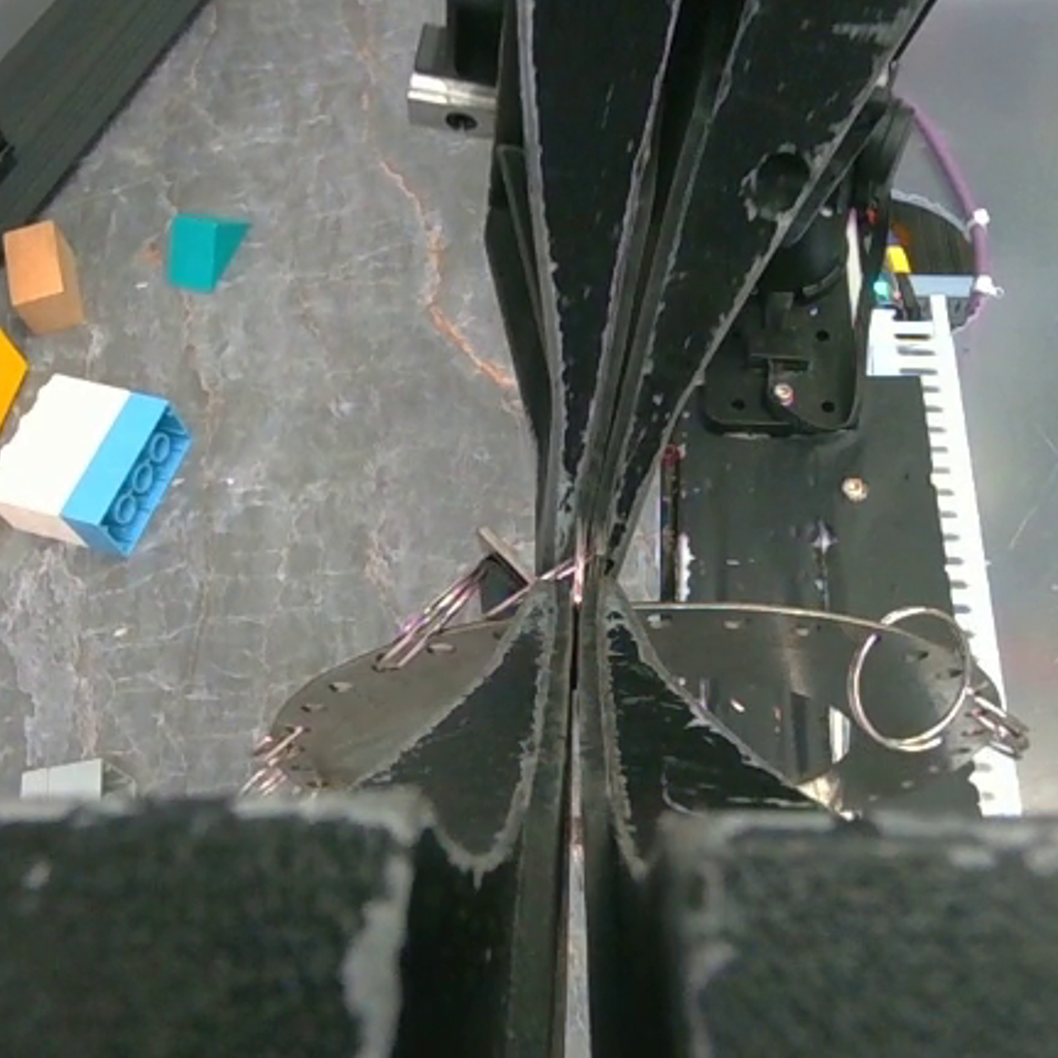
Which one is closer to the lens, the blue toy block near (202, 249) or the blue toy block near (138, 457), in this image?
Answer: the blue toy block near (138, 457)
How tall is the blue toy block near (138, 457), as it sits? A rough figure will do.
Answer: 3 cm
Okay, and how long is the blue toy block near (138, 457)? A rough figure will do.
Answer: 7 cm
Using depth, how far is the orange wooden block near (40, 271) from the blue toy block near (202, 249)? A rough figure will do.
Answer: 8 cm
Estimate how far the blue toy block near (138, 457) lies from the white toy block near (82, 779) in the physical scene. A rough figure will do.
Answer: 14 cm
